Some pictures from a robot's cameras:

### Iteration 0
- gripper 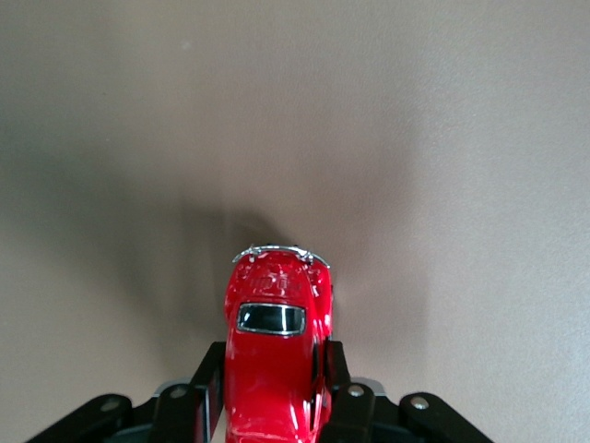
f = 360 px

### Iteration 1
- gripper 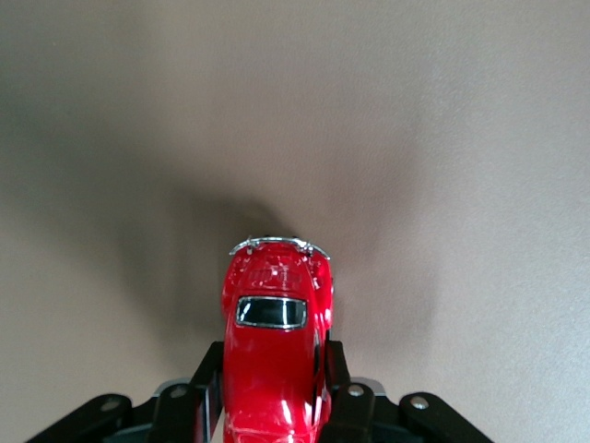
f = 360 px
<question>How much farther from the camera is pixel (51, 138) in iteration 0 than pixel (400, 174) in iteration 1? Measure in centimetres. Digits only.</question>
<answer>2.5</answer>
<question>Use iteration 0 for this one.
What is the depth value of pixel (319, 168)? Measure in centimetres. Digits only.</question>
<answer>14.7</answer>
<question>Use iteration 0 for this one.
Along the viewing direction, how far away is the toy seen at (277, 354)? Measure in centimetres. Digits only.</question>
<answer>13.1</answer>
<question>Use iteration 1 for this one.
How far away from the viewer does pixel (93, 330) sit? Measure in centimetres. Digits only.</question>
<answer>17.9</answer>
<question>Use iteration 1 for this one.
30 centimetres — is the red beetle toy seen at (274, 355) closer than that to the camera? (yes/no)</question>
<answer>yes</answer>
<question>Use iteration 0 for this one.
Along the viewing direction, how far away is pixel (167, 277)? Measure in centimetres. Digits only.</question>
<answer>16.9</answer>
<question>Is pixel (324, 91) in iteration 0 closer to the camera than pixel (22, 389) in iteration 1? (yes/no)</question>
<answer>yes</answer>
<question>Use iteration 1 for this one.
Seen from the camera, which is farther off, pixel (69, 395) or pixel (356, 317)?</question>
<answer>pixel (69, 395)</answer>
